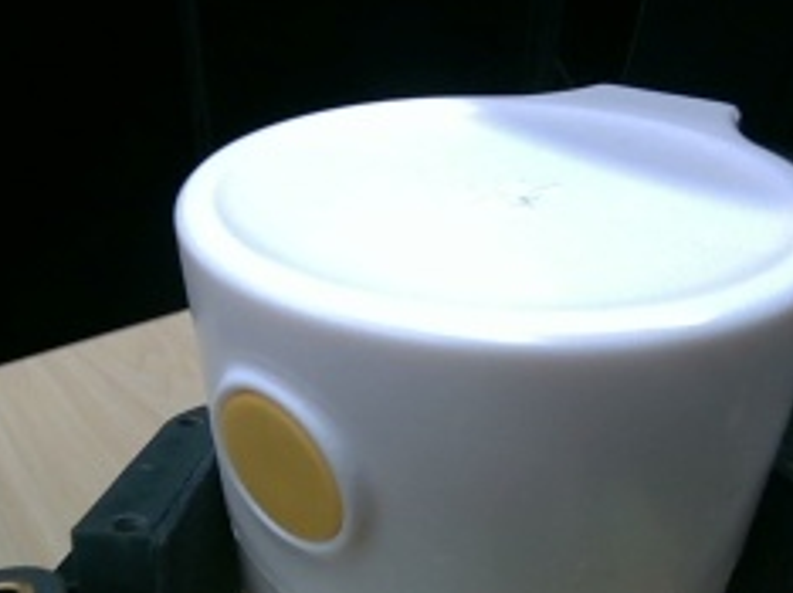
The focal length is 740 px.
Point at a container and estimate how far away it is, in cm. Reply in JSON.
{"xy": [499, 486], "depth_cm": 5.8}
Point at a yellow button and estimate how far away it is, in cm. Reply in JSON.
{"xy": [279, 462], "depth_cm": 6.5}
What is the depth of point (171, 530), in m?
0.071
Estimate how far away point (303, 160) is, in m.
0.079
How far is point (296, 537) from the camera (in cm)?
6.9
